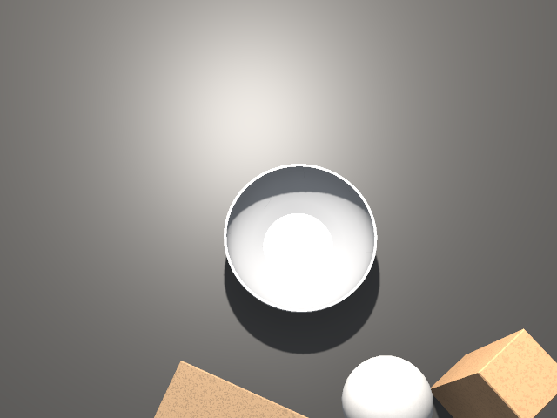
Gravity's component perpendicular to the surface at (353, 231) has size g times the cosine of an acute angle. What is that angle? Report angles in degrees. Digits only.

39

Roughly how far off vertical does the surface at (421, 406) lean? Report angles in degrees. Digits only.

52

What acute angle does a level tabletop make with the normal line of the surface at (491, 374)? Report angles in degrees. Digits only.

90

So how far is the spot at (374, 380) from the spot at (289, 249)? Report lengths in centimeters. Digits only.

13.8

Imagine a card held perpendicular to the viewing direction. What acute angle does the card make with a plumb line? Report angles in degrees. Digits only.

72

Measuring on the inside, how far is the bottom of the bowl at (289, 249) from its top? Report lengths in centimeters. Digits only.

3.3

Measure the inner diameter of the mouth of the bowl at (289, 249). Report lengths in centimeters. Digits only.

11.6

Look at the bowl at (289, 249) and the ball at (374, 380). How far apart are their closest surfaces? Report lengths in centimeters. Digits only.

4.8

